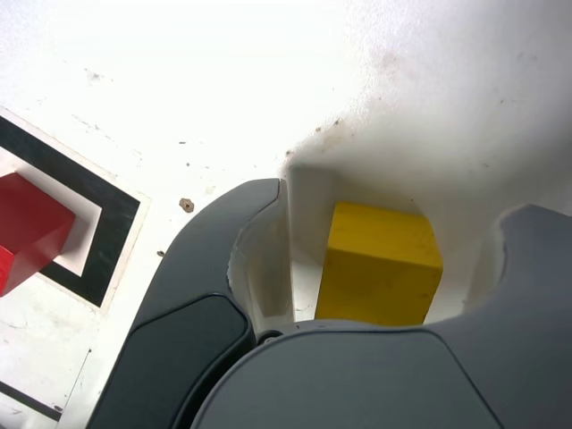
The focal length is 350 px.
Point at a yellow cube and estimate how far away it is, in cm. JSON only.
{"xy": [384, 263], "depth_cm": 11.7}
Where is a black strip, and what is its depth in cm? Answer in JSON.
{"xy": [19, 395], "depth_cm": 31.8}
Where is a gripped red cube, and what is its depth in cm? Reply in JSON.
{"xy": [37, 223], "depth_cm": 17.8}
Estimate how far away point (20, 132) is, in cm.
17.7
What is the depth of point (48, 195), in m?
0.193
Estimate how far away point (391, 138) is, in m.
0.138
